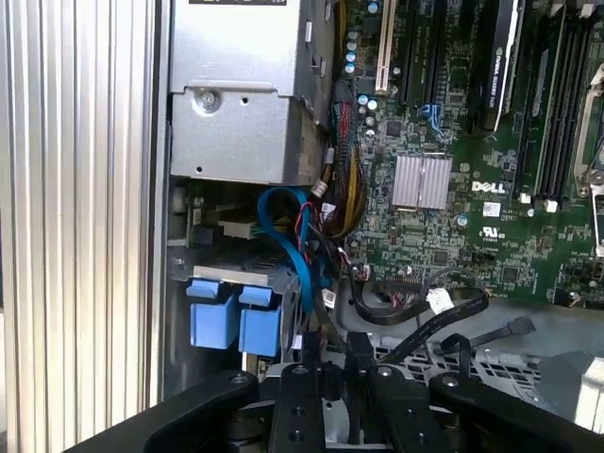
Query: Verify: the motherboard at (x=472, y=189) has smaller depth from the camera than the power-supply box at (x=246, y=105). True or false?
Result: False
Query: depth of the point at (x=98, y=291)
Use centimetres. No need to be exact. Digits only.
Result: 41
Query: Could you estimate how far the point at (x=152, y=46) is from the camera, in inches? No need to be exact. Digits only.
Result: 14
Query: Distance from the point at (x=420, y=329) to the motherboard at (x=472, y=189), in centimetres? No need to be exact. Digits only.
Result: 17
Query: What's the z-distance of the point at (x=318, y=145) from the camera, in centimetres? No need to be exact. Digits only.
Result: 29
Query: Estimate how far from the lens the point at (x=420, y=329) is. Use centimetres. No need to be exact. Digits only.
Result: 18
